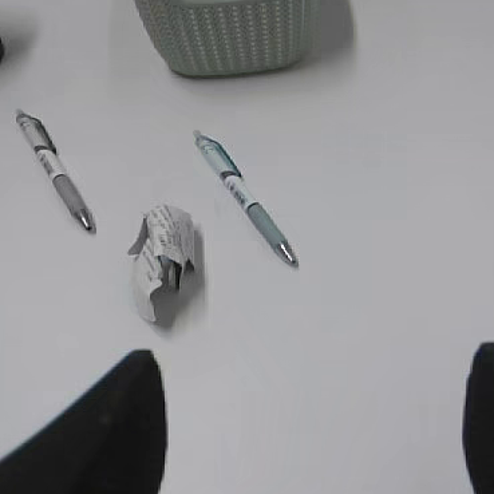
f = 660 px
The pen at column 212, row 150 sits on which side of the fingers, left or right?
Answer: left
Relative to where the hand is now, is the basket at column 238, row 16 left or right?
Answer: left
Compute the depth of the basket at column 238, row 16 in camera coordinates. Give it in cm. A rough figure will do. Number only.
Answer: 48
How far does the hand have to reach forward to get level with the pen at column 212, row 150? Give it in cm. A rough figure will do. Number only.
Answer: 37
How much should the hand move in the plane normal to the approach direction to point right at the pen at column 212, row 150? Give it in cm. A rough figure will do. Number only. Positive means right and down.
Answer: -7, 5
